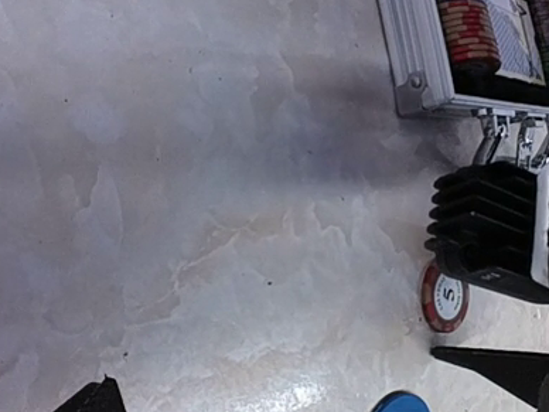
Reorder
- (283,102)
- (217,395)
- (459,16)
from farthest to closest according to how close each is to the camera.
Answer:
(459,16) > (283,102) > (217,395)

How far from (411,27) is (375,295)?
126mm

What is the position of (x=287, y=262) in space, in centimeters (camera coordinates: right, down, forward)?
(0.5, 2.1, 18.9)

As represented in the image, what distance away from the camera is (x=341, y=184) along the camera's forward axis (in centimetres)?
20.9

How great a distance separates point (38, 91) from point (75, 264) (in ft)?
0.174

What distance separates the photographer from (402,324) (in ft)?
0.738

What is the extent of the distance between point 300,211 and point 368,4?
0.379 feet

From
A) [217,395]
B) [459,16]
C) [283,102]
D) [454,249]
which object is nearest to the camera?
[454,249]

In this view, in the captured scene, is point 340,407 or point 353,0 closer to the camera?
point 340,407

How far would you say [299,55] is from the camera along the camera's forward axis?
202mm

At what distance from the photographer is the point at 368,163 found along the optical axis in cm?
22.1

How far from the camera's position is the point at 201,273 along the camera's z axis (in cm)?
16.7

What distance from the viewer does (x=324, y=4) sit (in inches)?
8.43

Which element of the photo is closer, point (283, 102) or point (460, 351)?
point (283, 102)

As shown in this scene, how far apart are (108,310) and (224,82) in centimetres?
9.0

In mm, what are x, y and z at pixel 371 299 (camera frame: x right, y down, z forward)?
(42, 41, 214)

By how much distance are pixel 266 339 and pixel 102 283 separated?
6.4cm

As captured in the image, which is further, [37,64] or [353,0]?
[353,0]

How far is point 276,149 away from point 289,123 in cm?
1.3

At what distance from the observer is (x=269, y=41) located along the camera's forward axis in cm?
19.4

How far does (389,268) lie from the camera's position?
22.3 centimetres

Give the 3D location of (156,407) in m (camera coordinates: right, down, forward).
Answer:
(-0.039, 0.065, 0.152)

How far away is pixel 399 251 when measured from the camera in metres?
0.228
